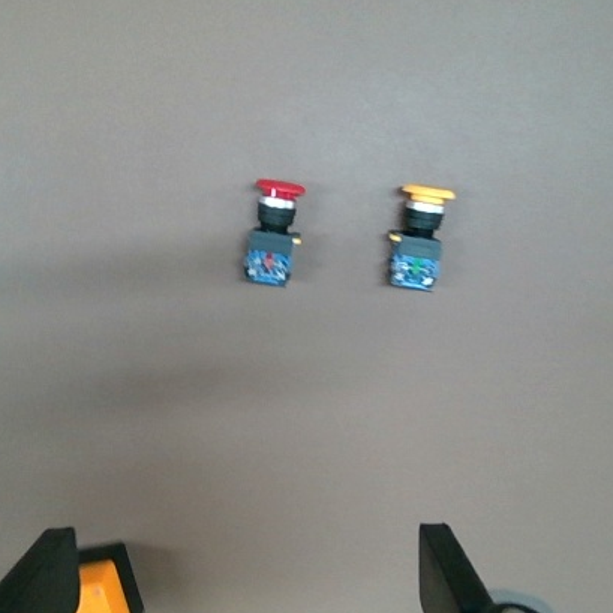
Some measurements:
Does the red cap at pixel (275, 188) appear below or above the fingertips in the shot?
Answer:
above
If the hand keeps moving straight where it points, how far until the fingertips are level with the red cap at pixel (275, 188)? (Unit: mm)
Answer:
278 mm
